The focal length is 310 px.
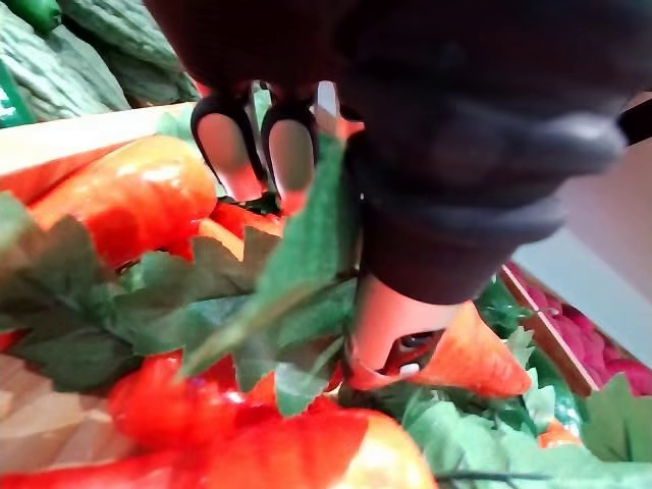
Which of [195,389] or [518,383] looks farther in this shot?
[518,383]

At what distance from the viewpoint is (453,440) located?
0.353ft

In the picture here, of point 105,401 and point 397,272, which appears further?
point 105,401

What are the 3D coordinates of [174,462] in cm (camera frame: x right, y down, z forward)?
(-3.8, 5.0, 7.4)

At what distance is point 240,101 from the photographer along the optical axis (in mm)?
82

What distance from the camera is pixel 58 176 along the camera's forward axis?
93 millimetres

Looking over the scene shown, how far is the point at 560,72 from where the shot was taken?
0.043 m

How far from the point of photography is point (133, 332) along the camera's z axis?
9.7 cm

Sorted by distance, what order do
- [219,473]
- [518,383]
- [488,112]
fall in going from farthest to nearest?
[518,383] > [219,473] > [488,112]

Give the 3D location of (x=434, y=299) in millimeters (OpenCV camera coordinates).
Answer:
(21, 10, 66)

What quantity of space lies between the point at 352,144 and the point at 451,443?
10.5 centimetres

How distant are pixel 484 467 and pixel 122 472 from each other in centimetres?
11.0

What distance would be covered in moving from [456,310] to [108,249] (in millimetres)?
100

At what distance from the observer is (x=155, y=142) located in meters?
0.115

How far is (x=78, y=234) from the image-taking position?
8.6 cm

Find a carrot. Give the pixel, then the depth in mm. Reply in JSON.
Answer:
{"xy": [121, 194], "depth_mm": 97}

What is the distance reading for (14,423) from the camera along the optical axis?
0.075 meters

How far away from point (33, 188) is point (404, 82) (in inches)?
4.10
